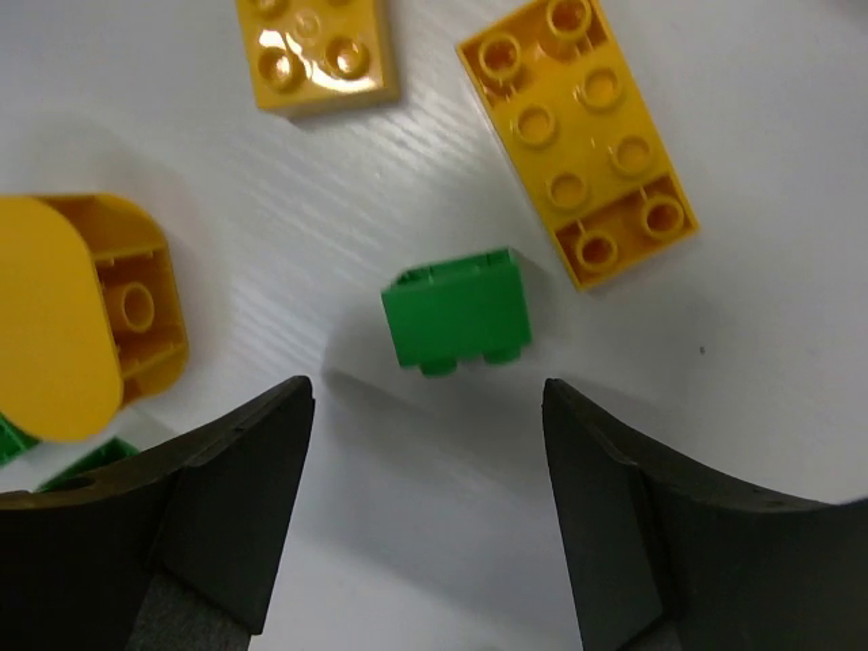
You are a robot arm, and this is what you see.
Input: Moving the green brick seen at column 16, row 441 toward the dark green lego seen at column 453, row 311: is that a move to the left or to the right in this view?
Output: right
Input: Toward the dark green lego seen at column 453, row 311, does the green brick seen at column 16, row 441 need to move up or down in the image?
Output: up
